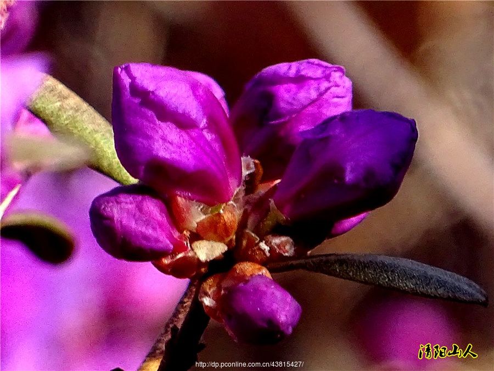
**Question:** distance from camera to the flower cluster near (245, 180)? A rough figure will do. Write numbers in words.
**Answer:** Seventy-three millimetres

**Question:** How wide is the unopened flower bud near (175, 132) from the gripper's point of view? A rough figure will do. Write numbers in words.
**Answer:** Nine millimetres

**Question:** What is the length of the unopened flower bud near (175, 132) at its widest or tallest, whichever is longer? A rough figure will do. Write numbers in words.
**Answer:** Fourteen millimetres

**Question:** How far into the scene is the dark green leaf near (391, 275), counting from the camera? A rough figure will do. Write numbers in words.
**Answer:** Seventy-two millimetres

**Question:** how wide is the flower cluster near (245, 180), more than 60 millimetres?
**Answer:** No

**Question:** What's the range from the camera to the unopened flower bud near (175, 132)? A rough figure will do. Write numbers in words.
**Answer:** Sixty-seven millimetres

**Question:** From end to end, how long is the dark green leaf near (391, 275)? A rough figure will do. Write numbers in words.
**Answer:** Eighteen millimetres

